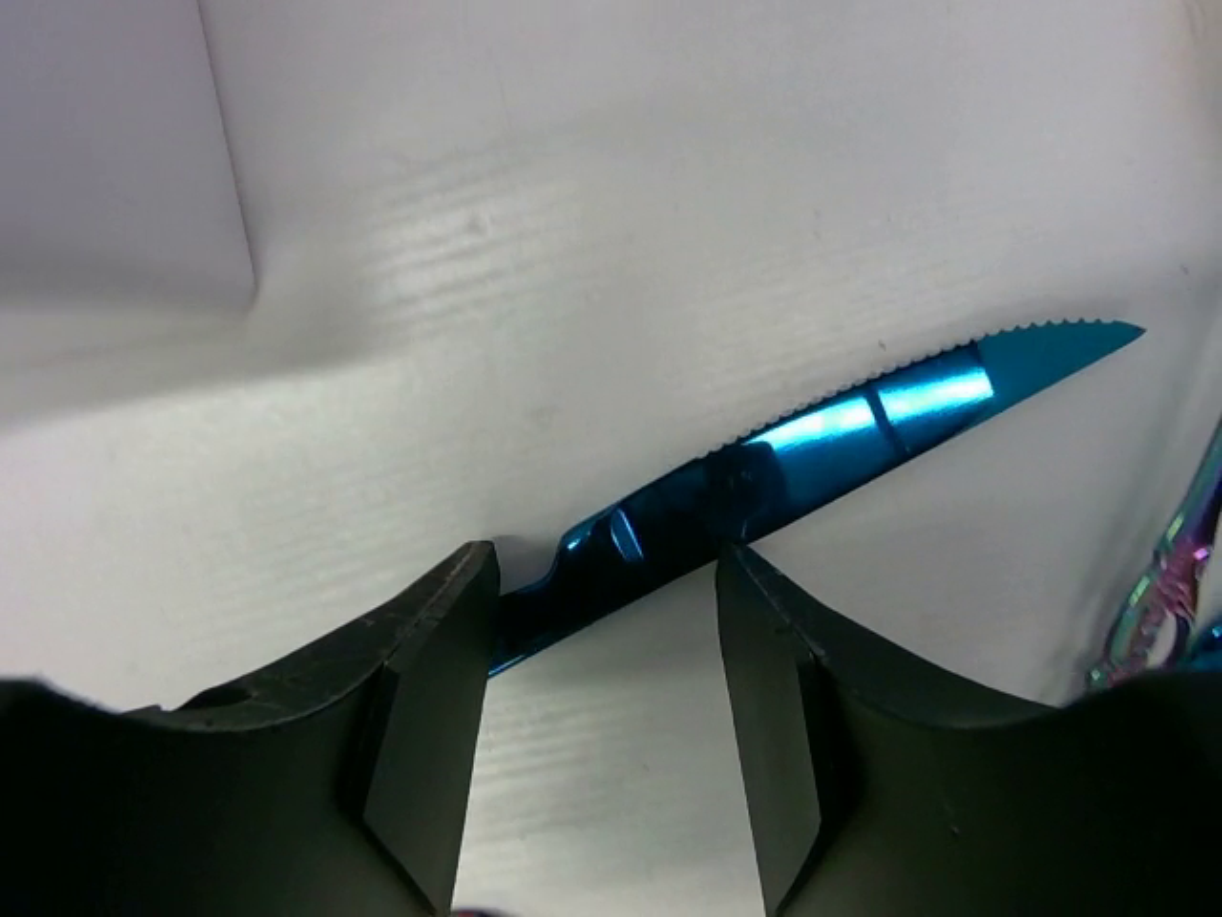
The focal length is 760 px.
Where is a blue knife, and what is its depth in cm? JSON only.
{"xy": [787, 469], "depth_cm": 14.7}
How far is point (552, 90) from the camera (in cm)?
14.0
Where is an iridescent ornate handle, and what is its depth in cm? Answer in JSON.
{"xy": [1156, 619], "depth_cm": 14.3}
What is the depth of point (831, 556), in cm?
15.1
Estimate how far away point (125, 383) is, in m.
0.15
